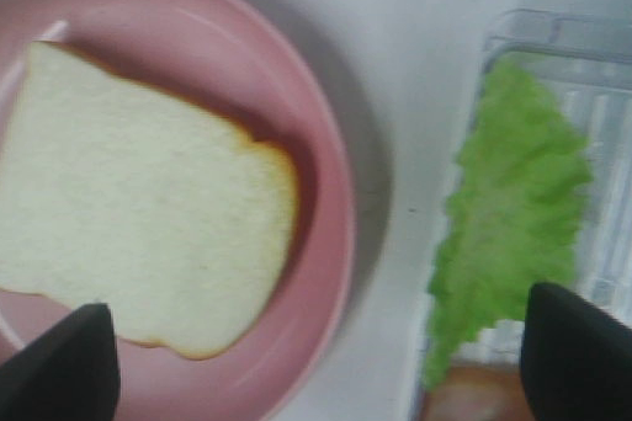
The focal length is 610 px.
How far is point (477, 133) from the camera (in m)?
0.23
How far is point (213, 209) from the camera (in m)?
0.24
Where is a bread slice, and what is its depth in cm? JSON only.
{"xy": [133, 201], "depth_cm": 24.5}
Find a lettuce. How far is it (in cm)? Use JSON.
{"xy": [514, 209], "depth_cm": 23.9}
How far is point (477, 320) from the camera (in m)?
0.25
